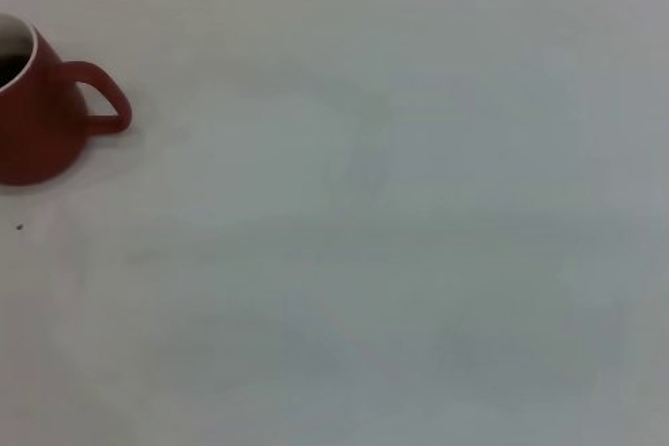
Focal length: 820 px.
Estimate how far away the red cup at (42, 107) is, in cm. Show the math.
Physical size ≈ 10.1 cm
Endpoints: (42, 38), (42, 181)
Size in the image = 181 - 38 = 143 px
Depth = focal length * physical size / size in the image = 820 * 10.1 / 143 = 57.9 cm
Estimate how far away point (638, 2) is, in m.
0.669
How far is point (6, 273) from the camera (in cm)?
55.4
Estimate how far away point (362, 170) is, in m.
0.592
